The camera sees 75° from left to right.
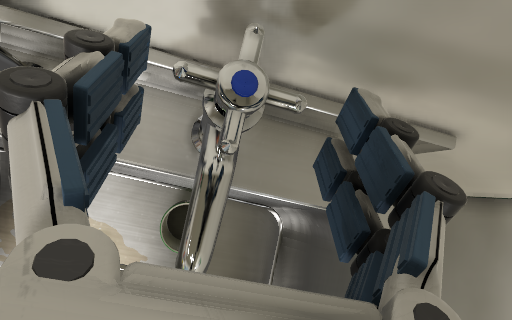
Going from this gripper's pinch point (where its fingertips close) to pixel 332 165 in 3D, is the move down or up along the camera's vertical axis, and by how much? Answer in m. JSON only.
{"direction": "down", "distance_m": 0.021}

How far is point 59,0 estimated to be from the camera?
0.239 meters

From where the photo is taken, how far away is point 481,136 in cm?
32.8

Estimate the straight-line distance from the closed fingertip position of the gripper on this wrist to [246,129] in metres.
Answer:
0.055

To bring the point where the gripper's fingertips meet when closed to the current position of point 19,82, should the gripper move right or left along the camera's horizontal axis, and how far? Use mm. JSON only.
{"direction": "left", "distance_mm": 49}

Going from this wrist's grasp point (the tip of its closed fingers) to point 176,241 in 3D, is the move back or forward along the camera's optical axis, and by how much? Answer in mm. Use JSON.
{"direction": "forward", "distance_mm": 426}

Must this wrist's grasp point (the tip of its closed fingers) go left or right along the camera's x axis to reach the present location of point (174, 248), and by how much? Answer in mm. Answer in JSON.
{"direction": "left", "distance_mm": 119}

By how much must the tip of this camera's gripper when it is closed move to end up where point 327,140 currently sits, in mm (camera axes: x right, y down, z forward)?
(41, 9, 19)

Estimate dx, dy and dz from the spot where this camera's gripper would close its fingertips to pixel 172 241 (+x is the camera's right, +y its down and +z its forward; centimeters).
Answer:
(-13.1, 15.2, 40.7)

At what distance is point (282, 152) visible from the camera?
36.3 cm

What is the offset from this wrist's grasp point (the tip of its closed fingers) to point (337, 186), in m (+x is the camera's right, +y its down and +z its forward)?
(0.043, 0.030, 0.005)

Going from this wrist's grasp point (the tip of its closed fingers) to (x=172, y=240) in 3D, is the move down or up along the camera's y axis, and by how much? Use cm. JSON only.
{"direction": "down", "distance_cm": 15.2}

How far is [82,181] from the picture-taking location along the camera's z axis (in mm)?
63

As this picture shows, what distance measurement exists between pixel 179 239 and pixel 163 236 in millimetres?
92

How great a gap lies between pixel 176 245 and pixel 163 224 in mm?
45

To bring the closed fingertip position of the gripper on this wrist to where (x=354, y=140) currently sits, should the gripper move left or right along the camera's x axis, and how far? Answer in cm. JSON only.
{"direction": "right", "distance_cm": 4.7}

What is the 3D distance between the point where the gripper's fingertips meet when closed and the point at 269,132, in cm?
21.5

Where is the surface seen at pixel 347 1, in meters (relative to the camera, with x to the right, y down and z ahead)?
(0.046, -0.080, 0.170)

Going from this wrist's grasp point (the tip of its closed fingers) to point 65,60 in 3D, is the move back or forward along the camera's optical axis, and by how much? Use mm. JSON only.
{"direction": "back", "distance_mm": 44}

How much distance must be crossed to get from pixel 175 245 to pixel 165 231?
0.029 meters
